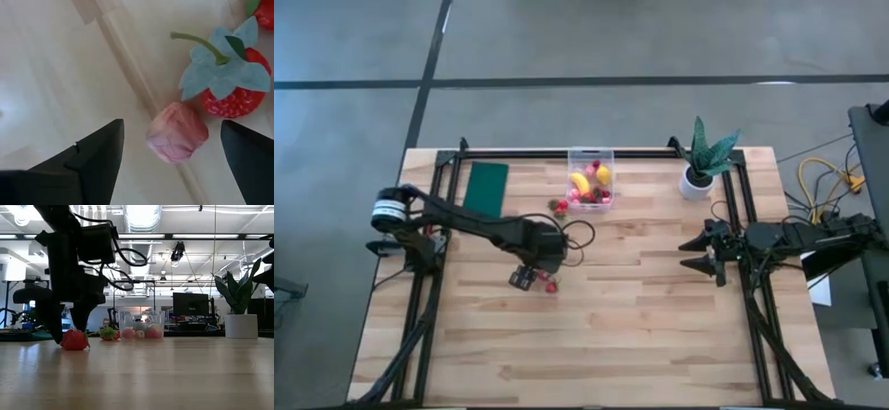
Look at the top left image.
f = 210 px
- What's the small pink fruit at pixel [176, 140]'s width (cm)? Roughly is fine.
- 3cm
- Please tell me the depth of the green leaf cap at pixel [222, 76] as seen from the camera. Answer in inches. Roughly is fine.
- 3in
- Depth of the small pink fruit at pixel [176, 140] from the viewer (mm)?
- 99mm
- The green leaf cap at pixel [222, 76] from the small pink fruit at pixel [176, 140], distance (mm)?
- 38mm
